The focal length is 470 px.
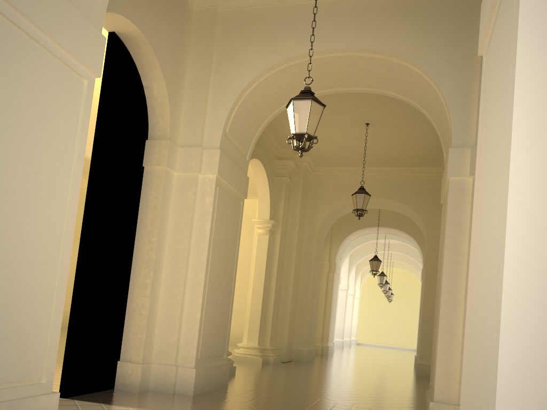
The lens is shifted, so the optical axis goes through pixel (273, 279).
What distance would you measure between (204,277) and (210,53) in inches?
149

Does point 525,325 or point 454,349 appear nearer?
point 525,325

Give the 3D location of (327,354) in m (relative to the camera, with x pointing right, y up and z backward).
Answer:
(2.27, -3.15, -19.75)

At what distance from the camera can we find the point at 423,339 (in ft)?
47.7

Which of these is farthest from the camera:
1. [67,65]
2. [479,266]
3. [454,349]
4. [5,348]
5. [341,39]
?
[341,39]

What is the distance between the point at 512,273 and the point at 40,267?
3782 millimetres

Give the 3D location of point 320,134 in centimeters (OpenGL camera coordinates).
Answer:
(131, 407, -1315)

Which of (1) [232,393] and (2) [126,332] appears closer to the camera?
(2) [126,332]

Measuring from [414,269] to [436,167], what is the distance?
70.4 ft

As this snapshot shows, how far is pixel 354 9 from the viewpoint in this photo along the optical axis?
7322 millimetres

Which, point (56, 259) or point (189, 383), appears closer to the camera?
point (56, 259)

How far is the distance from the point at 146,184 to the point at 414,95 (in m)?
4.71

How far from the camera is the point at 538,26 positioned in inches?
89.4

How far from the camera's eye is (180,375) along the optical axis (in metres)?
7.41

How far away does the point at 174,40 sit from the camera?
7453 millimetres

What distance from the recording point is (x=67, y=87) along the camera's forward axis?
4.35m

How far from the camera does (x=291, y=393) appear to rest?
28.1 feet

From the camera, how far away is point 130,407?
606 centimetres

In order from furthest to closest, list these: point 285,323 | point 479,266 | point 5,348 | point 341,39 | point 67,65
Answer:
point 285,323
point 341,39
point 67,65
point 5,348
point 479,266

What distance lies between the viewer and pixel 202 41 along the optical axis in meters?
7.90

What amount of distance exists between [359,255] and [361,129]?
55.4 feet

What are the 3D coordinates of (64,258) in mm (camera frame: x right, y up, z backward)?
(-1999, 205, -4471)

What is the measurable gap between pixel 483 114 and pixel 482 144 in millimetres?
251
